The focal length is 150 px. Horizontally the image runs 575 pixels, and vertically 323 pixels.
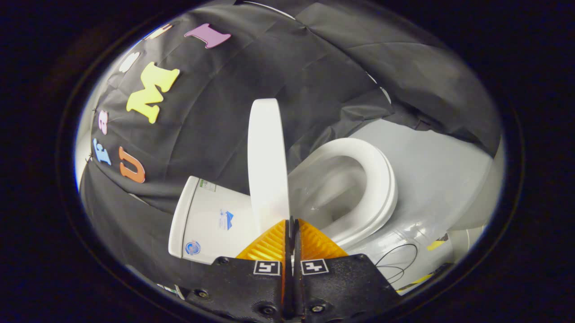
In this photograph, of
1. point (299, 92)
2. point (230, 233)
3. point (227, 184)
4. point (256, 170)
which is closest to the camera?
point (256, 170)

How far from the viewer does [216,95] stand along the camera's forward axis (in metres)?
0.658

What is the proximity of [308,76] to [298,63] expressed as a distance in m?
0.123

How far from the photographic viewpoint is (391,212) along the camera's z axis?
274 mm

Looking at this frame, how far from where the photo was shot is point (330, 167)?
44.9cm

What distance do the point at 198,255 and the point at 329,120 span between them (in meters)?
1.181

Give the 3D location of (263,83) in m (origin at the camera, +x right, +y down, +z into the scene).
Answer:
(-0.166, -0.545, 0.714)

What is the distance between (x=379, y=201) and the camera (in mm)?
249

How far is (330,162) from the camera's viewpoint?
43.6cm

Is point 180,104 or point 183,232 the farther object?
point 180,104

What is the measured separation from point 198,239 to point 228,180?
31.92 inches

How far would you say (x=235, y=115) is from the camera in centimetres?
78.6

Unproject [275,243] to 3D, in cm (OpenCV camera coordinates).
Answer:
(-1.2, 7.1, 9.6)

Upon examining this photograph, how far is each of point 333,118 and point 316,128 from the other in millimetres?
172

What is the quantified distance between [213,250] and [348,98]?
1.200 meters

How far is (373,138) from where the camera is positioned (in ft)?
2.814

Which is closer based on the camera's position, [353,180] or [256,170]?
[256,170]

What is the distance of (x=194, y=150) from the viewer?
0.809 m

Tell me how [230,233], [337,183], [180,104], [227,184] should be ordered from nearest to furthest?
1. [230,233]
2. [337,183]
3. [180,104]
4. [227,184]

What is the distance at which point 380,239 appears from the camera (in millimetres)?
495

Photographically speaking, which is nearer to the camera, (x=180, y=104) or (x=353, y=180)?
(x=353, y=180)

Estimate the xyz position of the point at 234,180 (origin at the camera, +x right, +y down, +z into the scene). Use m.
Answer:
(-0.451, 0.153, 1.080)

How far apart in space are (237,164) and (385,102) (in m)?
1.188
